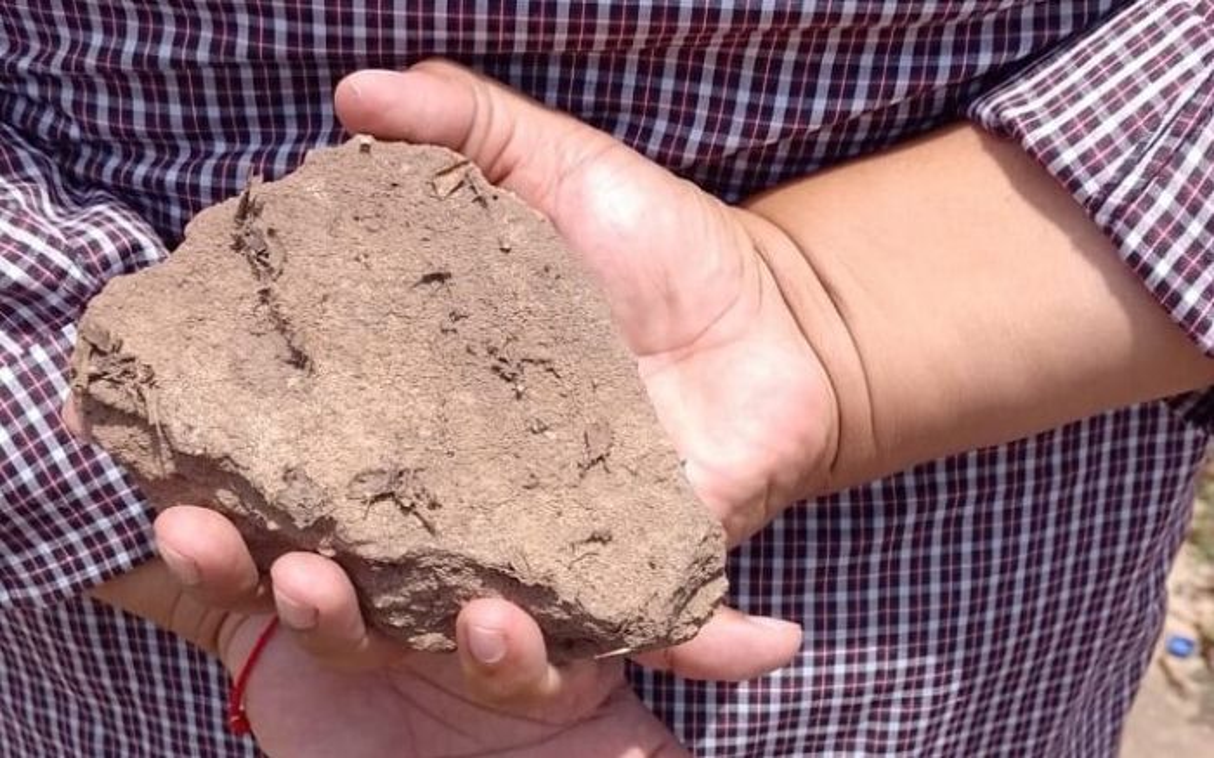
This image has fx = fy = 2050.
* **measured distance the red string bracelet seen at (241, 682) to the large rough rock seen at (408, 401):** 0.087 m
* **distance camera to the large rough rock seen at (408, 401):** 0.436 m
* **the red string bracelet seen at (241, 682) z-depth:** 0.475 m
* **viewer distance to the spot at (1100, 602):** 0.525 m
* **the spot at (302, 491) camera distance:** 0.424 m
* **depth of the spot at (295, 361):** 0.437 m
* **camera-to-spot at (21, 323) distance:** 0.460 m
